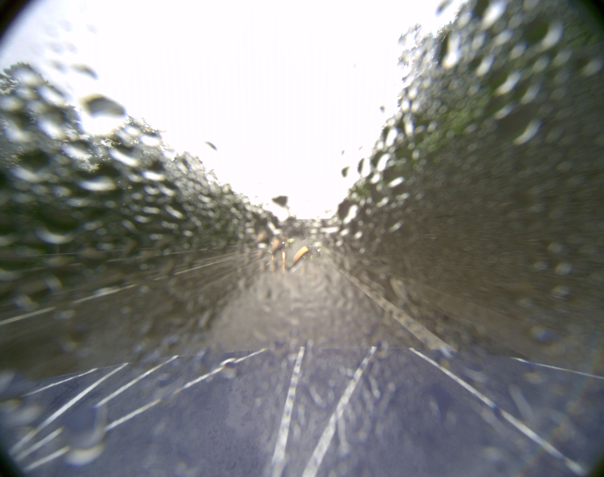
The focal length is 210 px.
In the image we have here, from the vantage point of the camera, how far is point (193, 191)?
36693mm

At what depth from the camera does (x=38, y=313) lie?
17.8ft

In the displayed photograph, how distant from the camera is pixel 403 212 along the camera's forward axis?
826cm

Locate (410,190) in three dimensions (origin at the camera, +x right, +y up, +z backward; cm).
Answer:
(411, 193, -810)

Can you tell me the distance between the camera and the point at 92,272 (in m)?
7.88

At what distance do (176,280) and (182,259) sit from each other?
496cm

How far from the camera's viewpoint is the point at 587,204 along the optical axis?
2.76 metres

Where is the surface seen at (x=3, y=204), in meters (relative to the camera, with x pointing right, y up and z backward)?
(-20.59, 2.50, -14.59)

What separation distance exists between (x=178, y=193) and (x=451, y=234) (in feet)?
130

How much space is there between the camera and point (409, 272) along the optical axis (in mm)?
6579

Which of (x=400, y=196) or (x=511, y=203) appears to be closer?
(x=511, y=203)

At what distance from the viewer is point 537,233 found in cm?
328

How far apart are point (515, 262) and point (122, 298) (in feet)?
31.8

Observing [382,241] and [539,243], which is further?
[382,241]

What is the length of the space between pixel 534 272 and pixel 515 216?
3.43ft

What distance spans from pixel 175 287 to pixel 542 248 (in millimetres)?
9687

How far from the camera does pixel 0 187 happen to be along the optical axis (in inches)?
502

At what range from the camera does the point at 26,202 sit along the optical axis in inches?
619

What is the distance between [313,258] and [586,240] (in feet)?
47.1

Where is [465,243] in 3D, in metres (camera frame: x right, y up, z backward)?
(3.60, -0.07, -4.70)

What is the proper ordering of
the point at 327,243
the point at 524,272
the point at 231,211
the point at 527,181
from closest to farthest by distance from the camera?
the point at 524,272, the point at 527,181, the point at 327,243, the point at 231,211

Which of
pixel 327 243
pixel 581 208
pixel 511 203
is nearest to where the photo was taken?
pixel 581 208

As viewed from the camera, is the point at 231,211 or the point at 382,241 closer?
the point at 382,241
